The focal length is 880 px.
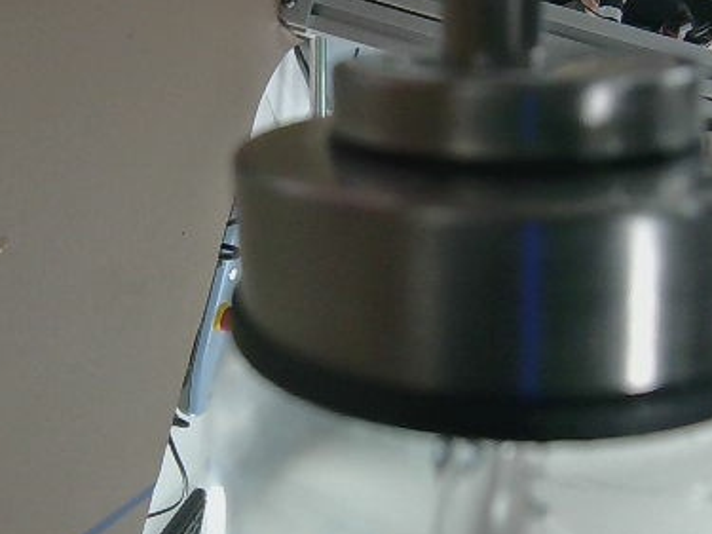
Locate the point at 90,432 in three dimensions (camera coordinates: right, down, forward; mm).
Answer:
(-165, 103, 554)

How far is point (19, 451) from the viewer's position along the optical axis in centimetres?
47.5

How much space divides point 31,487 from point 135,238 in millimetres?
152

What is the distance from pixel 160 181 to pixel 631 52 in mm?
316

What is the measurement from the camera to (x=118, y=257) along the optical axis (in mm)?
514

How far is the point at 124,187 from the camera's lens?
0.49m

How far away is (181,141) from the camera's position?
546 mm

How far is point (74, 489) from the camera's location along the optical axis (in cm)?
55.9

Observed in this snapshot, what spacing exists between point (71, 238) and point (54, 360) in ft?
0.23

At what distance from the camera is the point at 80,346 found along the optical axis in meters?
0.51

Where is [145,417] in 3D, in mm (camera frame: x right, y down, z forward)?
(-151, 108, 637)

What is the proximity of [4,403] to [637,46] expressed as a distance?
0.44 meters

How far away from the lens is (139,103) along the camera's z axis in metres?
0.48

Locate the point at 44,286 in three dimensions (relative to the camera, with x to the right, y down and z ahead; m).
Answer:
(-0.154, 0.009, 0.444)

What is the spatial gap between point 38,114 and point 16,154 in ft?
0.07

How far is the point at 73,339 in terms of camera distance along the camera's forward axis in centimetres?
49.2

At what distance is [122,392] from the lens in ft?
1.92
